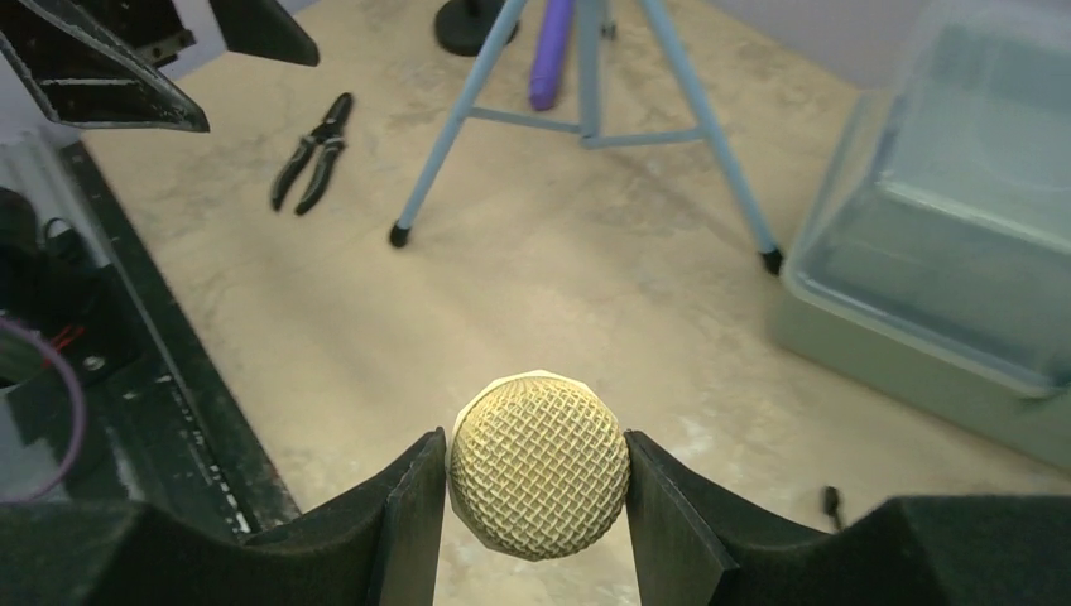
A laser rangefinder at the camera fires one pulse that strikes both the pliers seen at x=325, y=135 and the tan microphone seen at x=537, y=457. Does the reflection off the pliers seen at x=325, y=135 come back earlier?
no
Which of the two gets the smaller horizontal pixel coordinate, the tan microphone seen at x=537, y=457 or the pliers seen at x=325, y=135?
the pliers
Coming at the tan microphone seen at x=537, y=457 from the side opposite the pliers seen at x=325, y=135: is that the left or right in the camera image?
right
